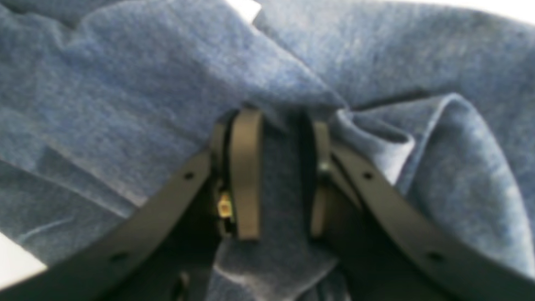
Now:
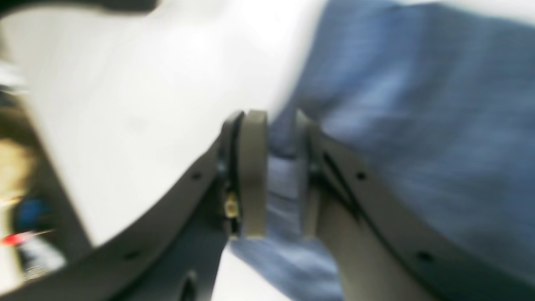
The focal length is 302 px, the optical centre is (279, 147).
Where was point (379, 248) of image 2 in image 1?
on the gripper
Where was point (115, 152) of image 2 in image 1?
out of view
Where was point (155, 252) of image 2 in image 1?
on the gripper
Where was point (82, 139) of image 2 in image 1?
out of view
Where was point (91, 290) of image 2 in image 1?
on the gripper
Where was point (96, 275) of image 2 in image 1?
on the gripper
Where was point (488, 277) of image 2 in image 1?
on the gripper
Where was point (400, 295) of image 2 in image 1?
on the gripper
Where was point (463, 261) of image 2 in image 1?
on the gripper
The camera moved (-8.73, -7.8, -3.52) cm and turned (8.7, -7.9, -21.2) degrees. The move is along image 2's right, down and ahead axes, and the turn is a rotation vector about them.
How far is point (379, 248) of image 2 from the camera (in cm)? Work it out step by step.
Same point in image 1: it moves with the camera, so can't triangulate
Depth ≈ 6.2 cm
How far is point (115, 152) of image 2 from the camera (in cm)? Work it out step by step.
Same point in image 1: out of view, so can't triangulate
Depth ≈ 26.9 cm
